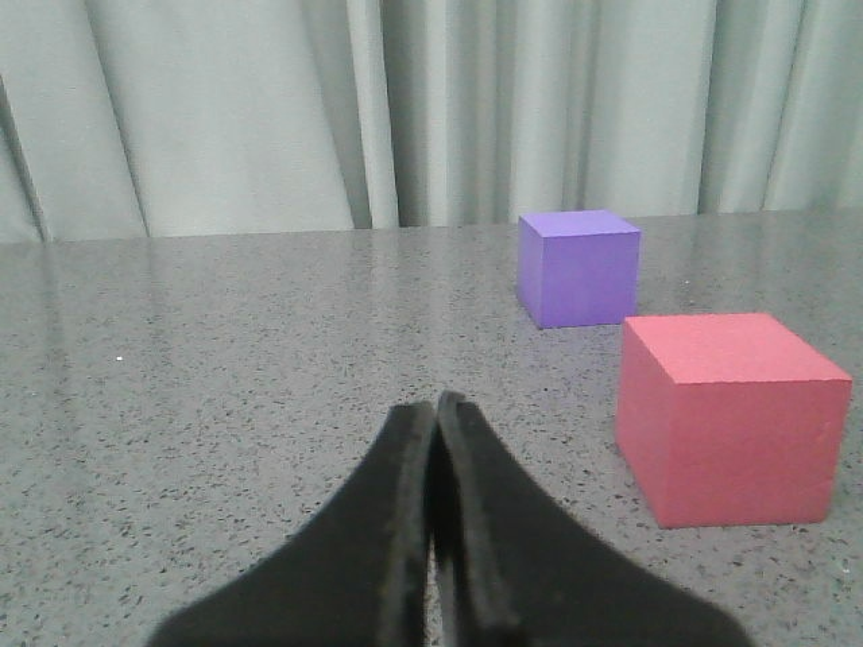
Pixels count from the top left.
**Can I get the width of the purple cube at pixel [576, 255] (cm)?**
Somewhere near 7.9 centimetres.

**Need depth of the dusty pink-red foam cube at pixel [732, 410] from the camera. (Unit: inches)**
Maybe 8.8 inches.

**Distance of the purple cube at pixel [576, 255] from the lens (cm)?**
It's roughly 39.8 centimetres from the lens.

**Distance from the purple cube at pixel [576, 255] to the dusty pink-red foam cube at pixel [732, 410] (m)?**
Best guess: 0.185 metres.

